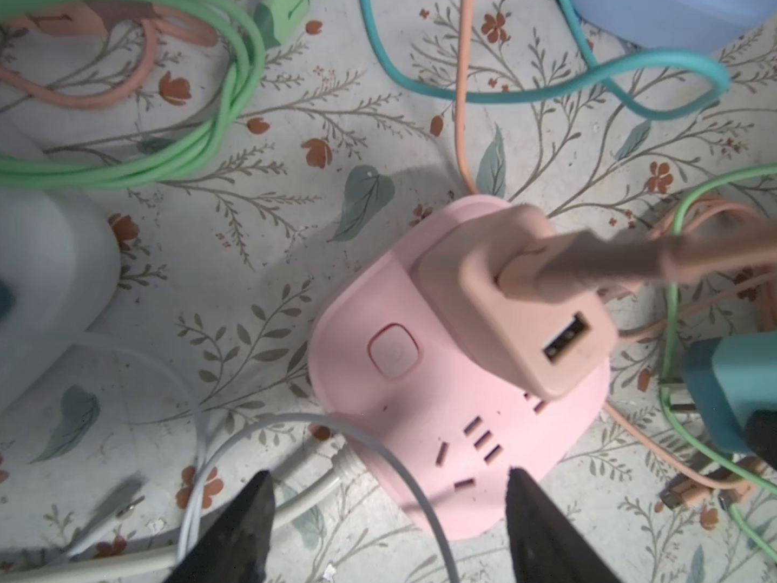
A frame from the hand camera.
Question: The pink rounded power socket block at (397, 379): nearer than 70 mm to the end effector's fingertips? Answer yes or no.
Answer: Yes.

